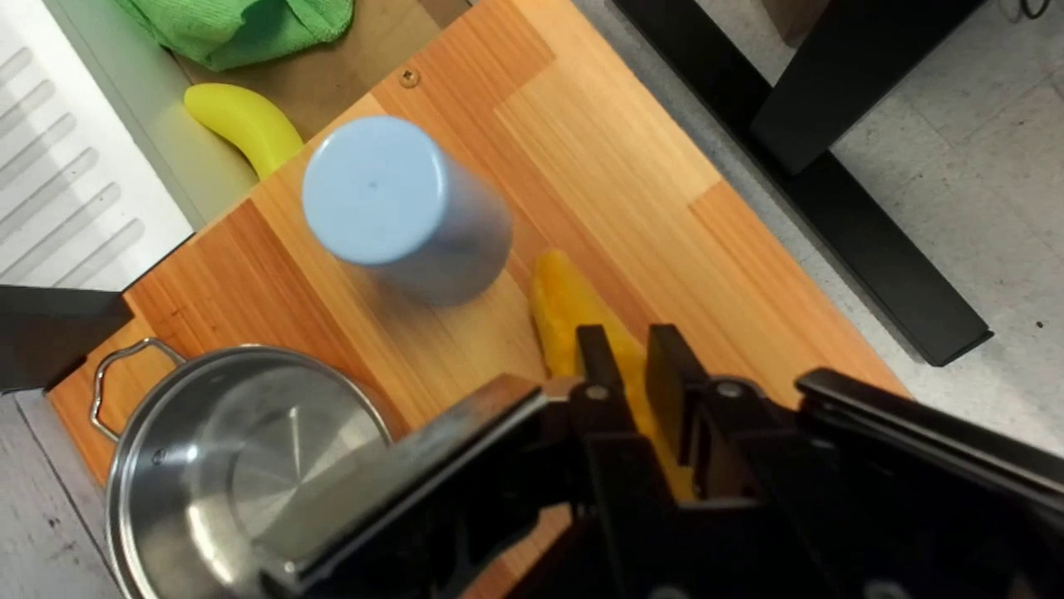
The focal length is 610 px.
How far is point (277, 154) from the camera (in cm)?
33.3
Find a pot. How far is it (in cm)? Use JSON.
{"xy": [253, 418], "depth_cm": 21.3}
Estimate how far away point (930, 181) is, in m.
0.827
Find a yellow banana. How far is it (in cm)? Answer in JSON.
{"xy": [230, 109], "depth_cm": 33.1}
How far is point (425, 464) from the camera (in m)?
0.101
